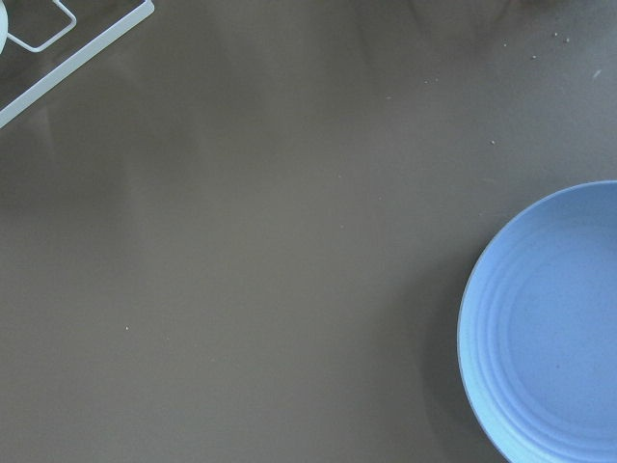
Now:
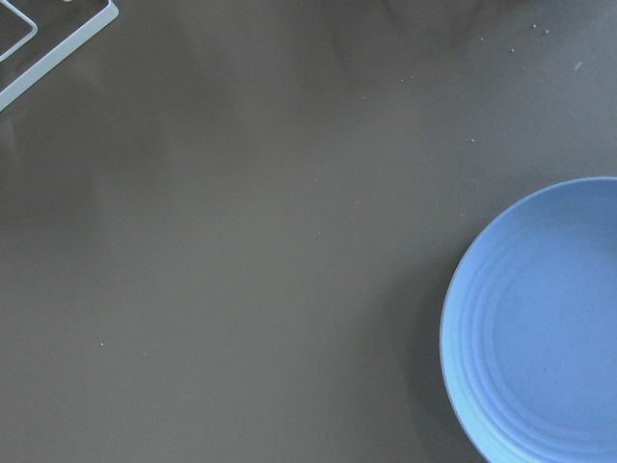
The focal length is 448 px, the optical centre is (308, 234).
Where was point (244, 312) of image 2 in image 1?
[266, 301]
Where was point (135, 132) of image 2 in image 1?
[166, 124]
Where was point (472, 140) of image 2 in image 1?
[493, 142]
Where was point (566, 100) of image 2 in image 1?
[585, 107]
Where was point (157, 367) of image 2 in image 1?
[180, 351]
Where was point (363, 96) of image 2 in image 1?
[388, 97]
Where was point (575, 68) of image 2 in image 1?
[594, 76]
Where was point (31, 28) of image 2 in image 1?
[70, 20]
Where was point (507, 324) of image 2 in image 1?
[522, 321]
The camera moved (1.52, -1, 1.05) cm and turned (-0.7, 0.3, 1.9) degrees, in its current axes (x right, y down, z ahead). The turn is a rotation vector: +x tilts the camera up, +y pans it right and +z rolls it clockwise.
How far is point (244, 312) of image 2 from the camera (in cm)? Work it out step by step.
Same point in image 1: (266, 301)
Lens distortion: small
Without the rotation = (266, 301) rotated by (0.7, -0.3, -1.9) degrees = (266, 297)
Shift in x = 266 - 244 = 22 px
Pixels from centre = 266 - 308 = -42 px
Depth = (focal length * move right - pixels from centre * move ahead) / shift = (448 * 1.52 - (-42) * 1.05) / 22 = (680.96 - (-44.1)) / 22 = 725.06 / 22 = 33.0 cm
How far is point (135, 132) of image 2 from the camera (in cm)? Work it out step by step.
Same point in image 1: (166, 124)
Lens distortion: small
Without the rotation = (166, 124) rotated by (0.7, -0.3, -1.9) degrees = (159, 123)
Shift in x = 159 - 135 = 24 px
Pixels from centre = 159 - 308 = -149 px
Depth = (focal length * move right - pixels from centre * move ahead) / shift = (448 * 1.52 - (-149) * 1.05) / 24 = (680.96 - (-156.45)) / 24 = 837.41 / 24 = 34.9 cm
